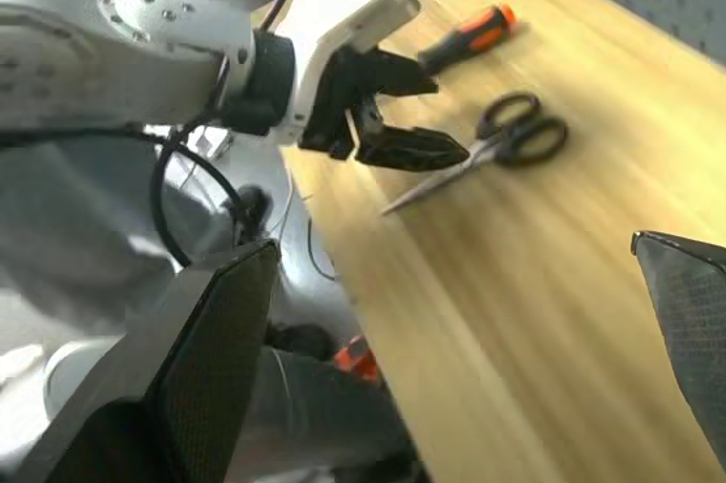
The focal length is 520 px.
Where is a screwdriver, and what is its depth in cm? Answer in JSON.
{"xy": [483, 33], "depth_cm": 40.9}
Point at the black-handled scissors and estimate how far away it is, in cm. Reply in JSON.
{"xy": [515, 135], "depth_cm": 35.2}
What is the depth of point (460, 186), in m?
0.347
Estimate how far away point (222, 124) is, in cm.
26.4
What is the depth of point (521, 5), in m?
0.438
